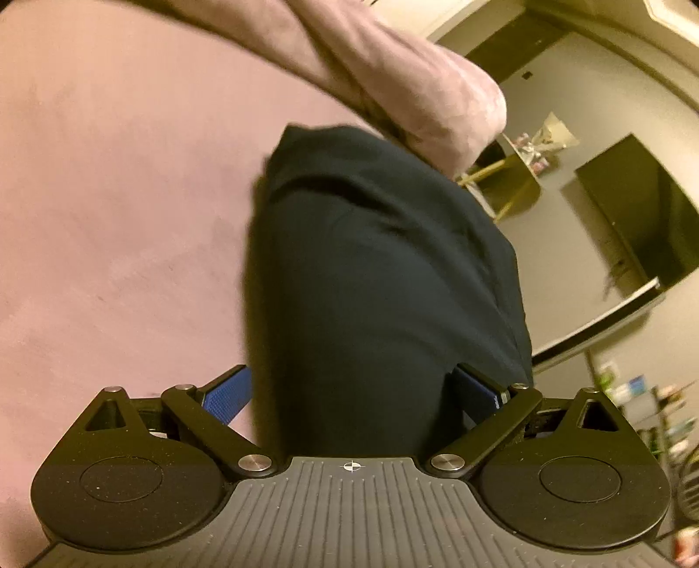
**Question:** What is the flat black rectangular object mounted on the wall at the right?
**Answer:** A TV screen

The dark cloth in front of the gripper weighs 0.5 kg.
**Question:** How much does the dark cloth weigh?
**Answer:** The dark cloth weighs 0.5 kg.

**Question:** The pink bed near (109, 219) — depth, in inches? Roughly is fine.
**Answer:** 7

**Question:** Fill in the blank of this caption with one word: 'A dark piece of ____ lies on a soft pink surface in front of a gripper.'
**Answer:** Fabric

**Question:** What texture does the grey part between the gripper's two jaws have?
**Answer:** It has raised parallel ridges running along it.

